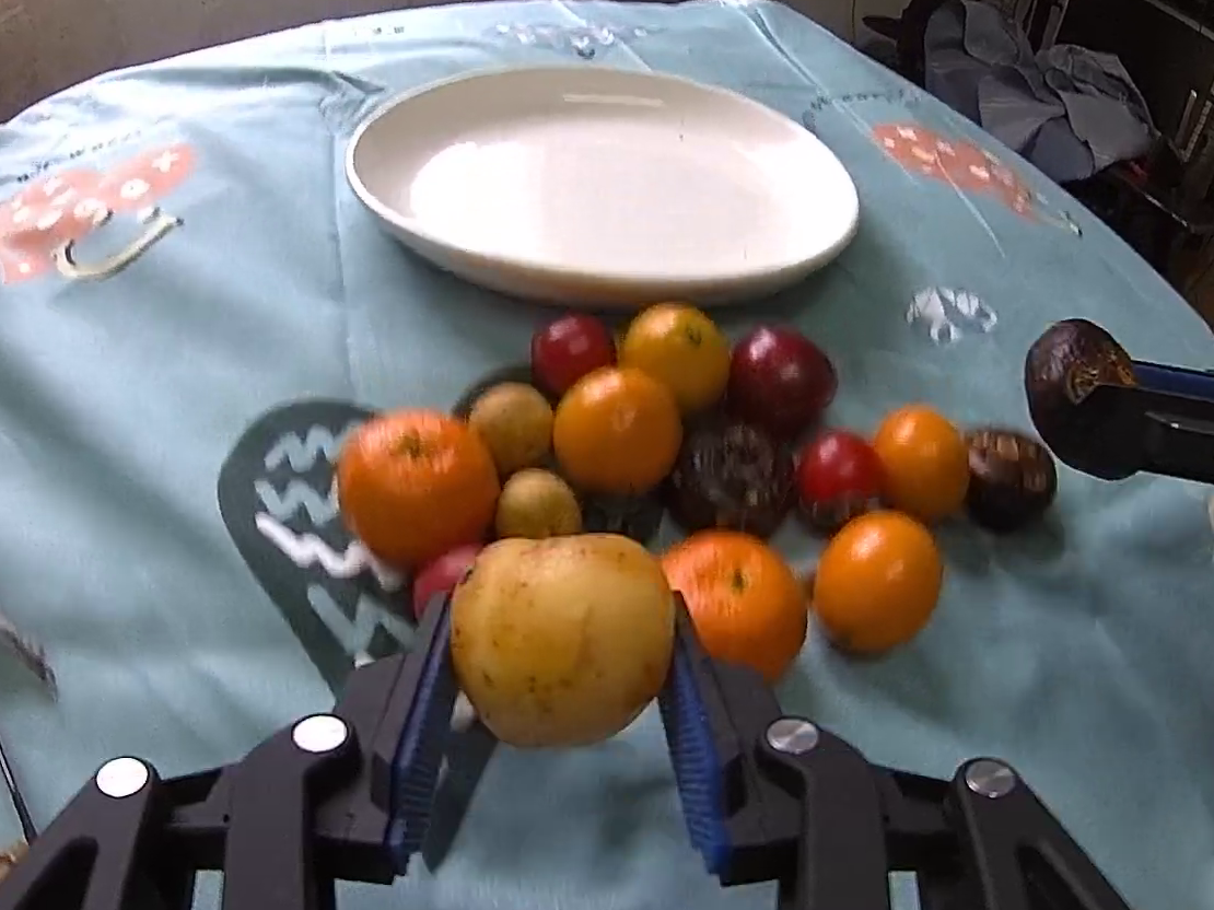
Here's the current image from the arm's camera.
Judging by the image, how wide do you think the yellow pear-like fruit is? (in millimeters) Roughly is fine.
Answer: 34 mm
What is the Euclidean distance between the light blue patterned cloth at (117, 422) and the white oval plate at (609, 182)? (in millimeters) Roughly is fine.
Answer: 265 mm
